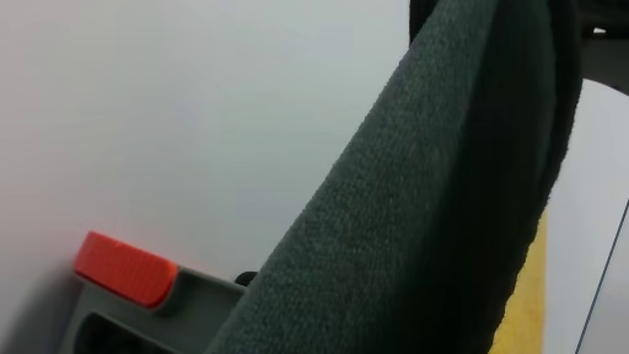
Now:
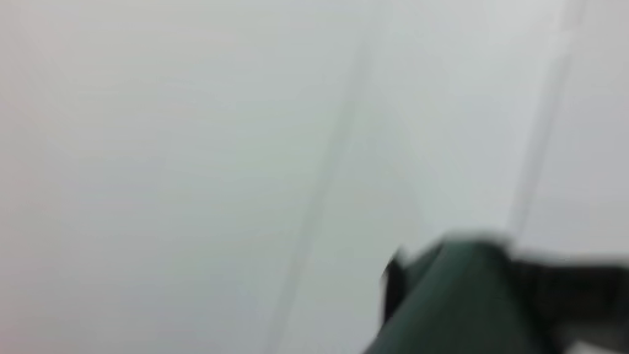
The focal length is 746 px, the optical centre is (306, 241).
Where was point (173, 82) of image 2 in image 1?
out of view
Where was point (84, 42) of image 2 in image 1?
out of view
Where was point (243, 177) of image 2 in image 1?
[382, 53]
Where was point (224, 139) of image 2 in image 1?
[366, 9]
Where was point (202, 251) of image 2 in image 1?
[332, 126]
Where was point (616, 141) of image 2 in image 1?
out of view
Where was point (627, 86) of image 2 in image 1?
out of view
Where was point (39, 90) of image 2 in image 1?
out of view
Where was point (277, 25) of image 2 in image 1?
out of view
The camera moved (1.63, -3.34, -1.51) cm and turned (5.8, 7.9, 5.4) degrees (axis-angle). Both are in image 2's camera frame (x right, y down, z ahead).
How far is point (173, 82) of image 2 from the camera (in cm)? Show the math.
In image 1: out of view, so can't triangulate
Depth by eye ≈ 52.4 cm
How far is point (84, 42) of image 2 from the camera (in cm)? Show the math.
In image 1: out of view, so can't triangulate
Depth by eye ≈ 47.4 cm
